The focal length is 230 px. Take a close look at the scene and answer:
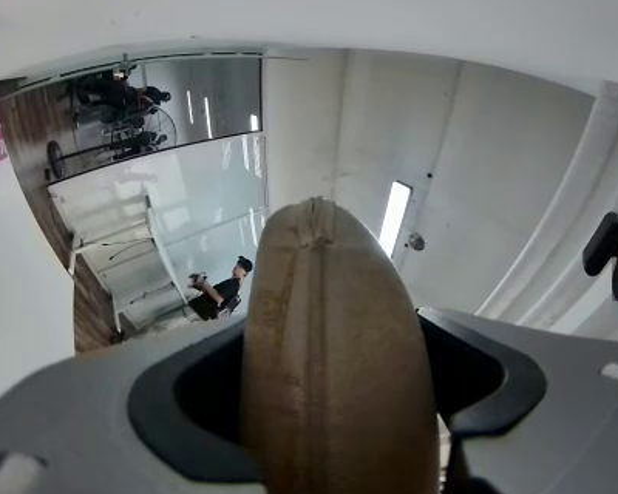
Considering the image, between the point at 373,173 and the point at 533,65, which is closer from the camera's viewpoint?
the point at 533,65

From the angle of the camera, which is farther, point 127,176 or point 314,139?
point 314,139

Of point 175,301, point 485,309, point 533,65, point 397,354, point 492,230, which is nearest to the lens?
point 397,354

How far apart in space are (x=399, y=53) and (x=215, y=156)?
2.514 metres

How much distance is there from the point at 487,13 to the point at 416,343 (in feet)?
2.222

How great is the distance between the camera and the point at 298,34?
1.029m

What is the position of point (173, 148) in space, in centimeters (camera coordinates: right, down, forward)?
(-154.5, -103.0, 231.5)

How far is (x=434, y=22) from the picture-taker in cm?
44.3

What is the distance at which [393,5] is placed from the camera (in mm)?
381

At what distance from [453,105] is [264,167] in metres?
2.446

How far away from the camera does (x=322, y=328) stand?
0.238 feet

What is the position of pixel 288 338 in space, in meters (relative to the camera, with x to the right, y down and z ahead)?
(-0.007, 0.029, 0.073)

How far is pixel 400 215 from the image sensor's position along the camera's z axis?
2.261m

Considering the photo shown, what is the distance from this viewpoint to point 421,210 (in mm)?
2631

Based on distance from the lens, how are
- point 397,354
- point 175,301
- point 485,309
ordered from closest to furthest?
point 397,354
point 485,309
point 175,301

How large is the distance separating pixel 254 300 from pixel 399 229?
2.492 metres

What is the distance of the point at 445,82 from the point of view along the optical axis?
5.613ft

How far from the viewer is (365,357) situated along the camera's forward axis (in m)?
0.070

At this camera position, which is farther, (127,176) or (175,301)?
(175,301)

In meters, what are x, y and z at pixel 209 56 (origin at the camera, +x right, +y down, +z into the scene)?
(-1.148, -1.965, 1.916)

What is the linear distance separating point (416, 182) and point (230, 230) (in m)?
2.621

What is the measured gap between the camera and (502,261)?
201.6cm

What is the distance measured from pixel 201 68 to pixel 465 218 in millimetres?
3442
